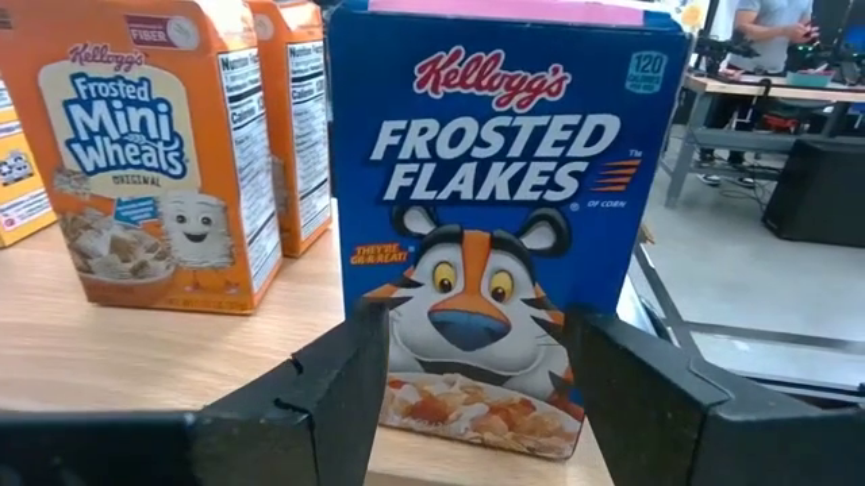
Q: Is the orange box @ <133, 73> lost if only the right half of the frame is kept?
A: yes
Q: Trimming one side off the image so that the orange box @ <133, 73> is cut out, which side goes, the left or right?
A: left
